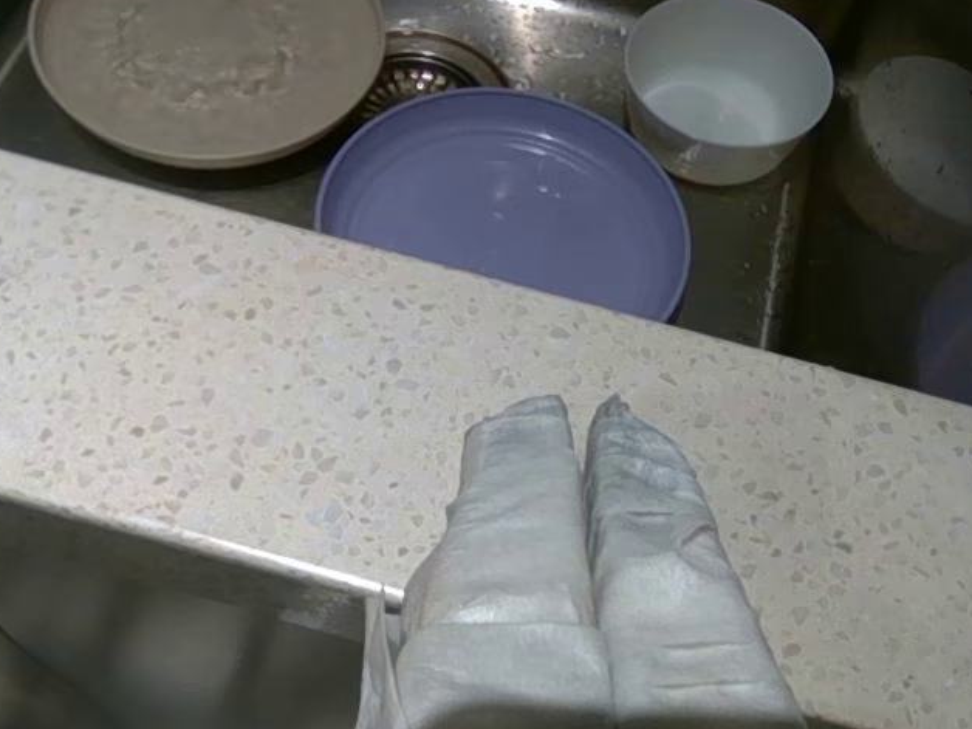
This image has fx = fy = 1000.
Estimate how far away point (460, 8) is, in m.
0.61
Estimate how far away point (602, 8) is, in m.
0.61
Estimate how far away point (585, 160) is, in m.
0.55
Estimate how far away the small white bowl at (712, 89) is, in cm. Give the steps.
Physical size ≈ 11.3 cm
Edges: (627, 89), (833, 89)
Apparent size = 833 - 627 = 206 px
Distance from the camera = focal length · physical size / apparent size = 1000 · 11.3 / 206 = 54.9 cm
